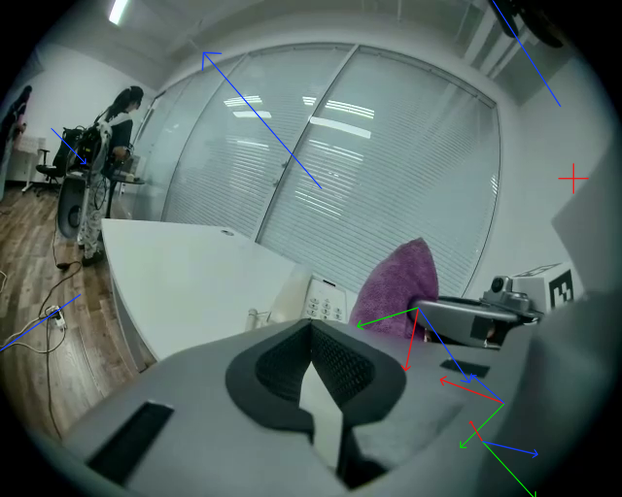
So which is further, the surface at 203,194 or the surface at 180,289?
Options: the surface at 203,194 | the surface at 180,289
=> the surface at 203,194
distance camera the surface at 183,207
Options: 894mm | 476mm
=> 894mm
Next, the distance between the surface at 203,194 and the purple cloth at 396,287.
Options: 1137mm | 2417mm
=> 1137mm
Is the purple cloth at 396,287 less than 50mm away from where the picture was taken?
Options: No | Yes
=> No
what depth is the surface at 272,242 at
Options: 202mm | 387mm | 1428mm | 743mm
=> 743mm
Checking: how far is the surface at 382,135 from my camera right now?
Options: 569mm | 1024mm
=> 569mm
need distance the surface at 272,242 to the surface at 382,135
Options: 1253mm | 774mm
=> 774mm
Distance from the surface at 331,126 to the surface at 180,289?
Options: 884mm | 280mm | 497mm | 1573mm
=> 884mm
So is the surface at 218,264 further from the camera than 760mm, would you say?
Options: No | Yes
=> No
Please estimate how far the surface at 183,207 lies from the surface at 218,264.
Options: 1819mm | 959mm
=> 959mm
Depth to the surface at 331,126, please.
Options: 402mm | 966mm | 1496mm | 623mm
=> 623mm
